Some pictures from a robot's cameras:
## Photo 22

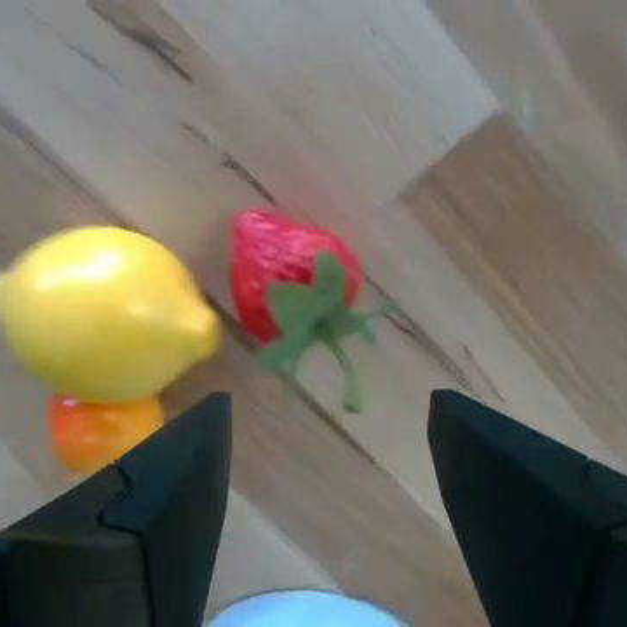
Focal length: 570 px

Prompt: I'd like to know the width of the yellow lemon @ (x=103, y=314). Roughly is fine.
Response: 0.05 metres

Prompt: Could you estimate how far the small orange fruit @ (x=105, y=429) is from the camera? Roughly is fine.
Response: 0.15 metres

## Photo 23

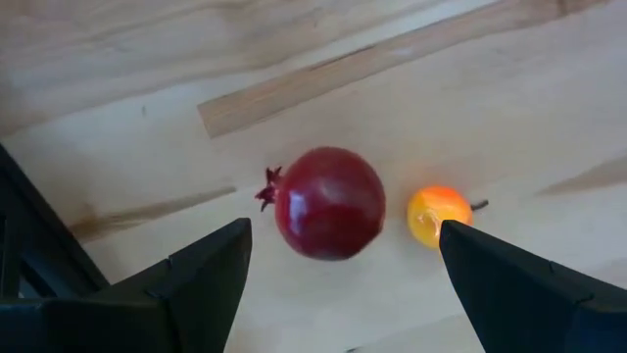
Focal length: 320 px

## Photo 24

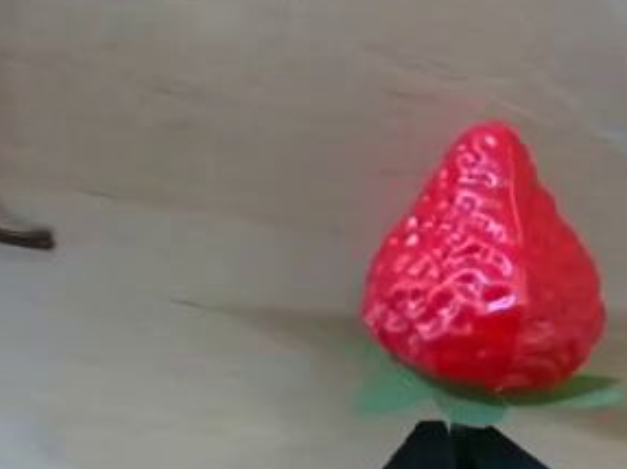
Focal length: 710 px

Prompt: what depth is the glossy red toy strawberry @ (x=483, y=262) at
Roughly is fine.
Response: 0.09 metres

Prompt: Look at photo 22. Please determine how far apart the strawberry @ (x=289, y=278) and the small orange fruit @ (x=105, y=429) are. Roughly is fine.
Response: 0.07 metres

